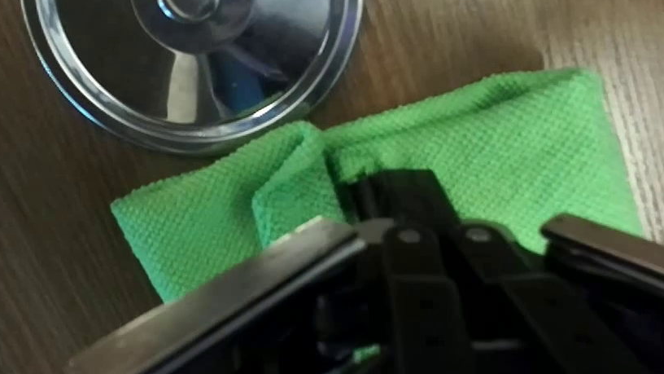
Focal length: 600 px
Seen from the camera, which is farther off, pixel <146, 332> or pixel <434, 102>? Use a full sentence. In terms of distance to the camera, between pixel <146, 332> and pixel <434, 102> the larger belongs to pixel <434, 102>.
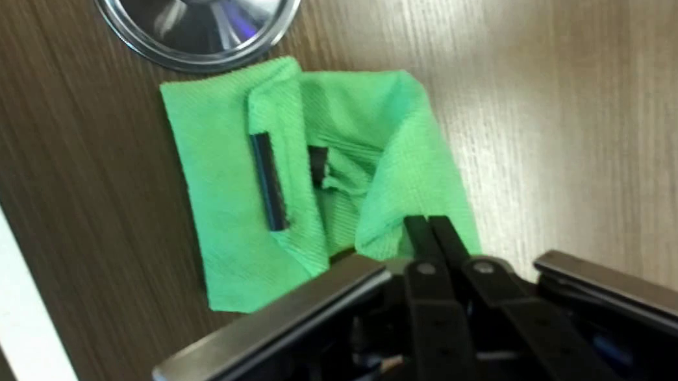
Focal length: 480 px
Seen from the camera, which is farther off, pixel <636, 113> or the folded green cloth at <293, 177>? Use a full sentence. In terms of distance to the camera, between pixel <636, 113> and the folded green cloth at <293, 177> the larger belongs to pixel <636, 113>.
